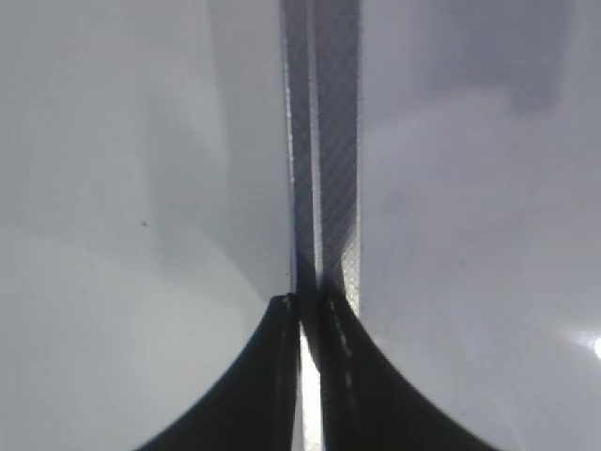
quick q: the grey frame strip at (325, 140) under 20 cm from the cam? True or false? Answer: true
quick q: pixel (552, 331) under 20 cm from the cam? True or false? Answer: true
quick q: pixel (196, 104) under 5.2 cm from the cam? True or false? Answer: false
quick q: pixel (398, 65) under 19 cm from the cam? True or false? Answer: true
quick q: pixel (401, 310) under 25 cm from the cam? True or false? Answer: true
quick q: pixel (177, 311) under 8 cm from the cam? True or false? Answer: false
